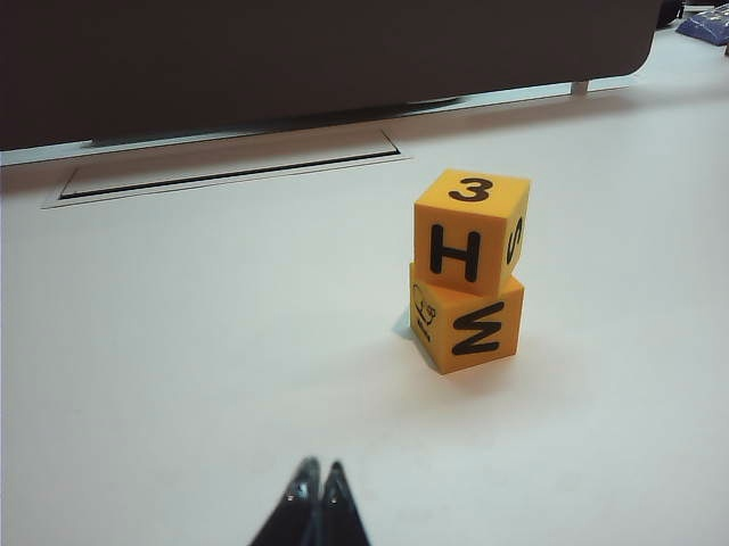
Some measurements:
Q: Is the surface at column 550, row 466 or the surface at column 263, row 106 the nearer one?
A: the surface at column 550, row 466
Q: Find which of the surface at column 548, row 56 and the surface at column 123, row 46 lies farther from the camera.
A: the surface at column 548, row 56
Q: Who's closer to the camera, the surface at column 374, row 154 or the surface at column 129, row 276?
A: the surface at column 129, row 276
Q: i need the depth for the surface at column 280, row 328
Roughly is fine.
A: 353 mm
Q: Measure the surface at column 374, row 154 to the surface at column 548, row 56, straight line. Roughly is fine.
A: 308 mm
